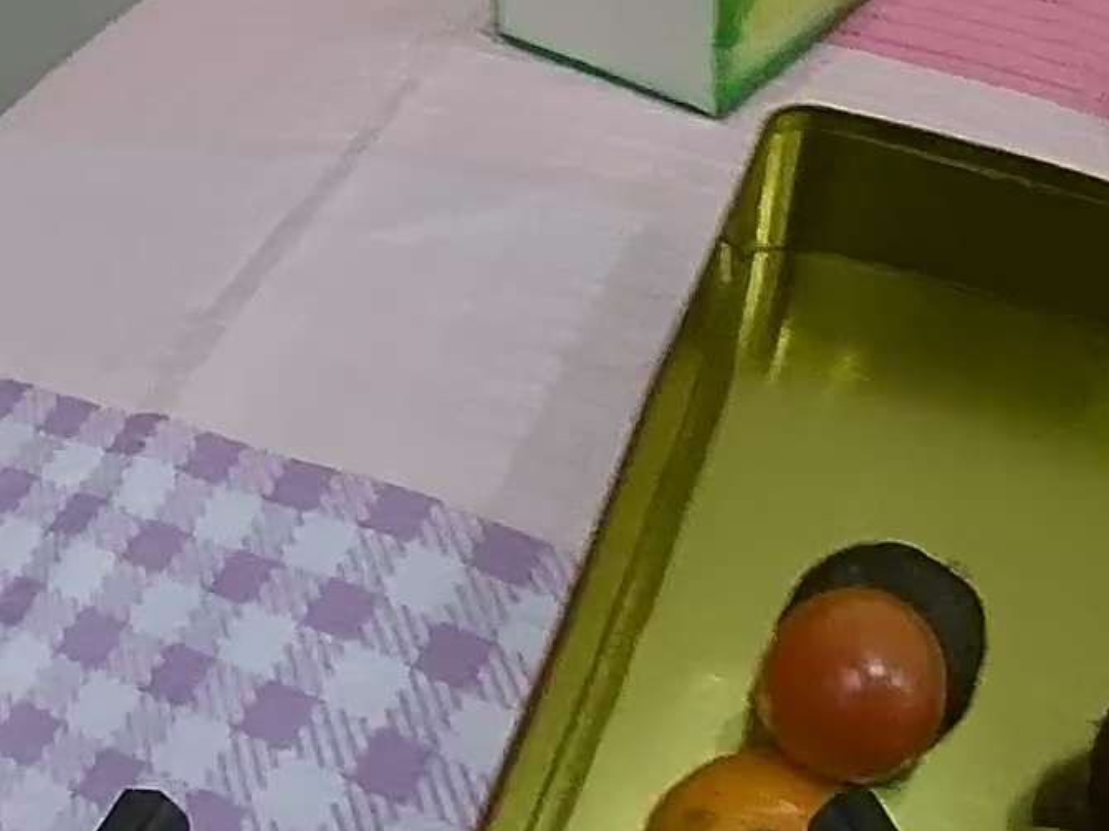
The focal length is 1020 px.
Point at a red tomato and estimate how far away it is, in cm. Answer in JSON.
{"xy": [848, 702], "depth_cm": 14.7}
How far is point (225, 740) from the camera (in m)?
0.197
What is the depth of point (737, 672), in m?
0.198
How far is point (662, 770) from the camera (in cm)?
18.8
